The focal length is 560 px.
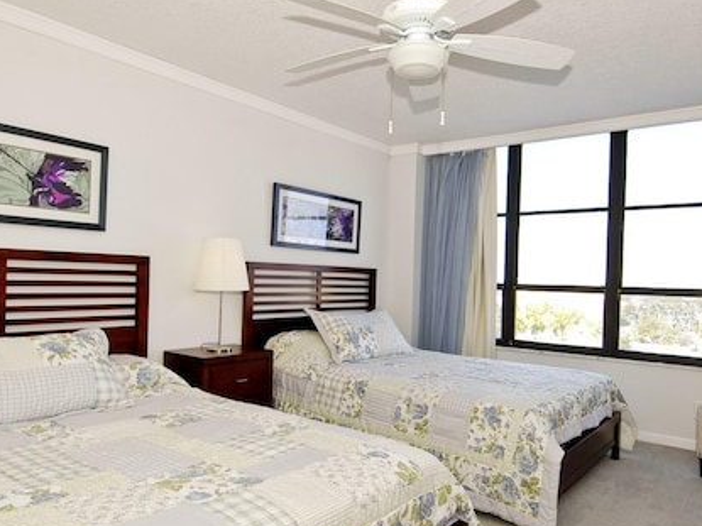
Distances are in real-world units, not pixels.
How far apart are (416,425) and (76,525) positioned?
2.18 meters

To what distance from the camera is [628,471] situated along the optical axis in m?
3.76

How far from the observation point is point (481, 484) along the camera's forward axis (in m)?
2.91

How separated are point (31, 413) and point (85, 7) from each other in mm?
1910

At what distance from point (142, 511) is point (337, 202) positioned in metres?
3.67

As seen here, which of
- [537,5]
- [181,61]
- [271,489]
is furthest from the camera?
[181,61]

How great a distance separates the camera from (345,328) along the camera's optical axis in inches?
157

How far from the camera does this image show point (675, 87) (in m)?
3.76

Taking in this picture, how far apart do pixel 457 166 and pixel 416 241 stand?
78cm

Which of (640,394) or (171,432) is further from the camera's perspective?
(640,394)

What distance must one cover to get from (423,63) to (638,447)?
3544 mm

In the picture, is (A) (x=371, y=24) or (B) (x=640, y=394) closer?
(A) (x=371, y=24)

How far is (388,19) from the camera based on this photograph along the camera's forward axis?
7.16 feet

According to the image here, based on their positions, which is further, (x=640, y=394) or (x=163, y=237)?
(x=640, y=394)

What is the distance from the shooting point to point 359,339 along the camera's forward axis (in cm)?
400

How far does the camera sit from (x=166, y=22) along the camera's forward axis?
284cm

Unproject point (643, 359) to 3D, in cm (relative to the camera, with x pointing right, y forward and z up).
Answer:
(228, 453, -76)

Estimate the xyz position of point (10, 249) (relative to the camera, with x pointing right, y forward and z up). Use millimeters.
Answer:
(-1690, 2681, 67)

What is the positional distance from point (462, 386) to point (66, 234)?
7.78ft

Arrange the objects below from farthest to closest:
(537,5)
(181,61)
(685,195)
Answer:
(685,195) > (181,61) > (537,5)

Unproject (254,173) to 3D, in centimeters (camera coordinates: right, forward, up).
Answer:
(-71, 406, 65)

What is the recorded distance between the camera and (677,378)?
14.4ft

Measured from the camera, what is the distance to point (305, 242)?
14.8 ft
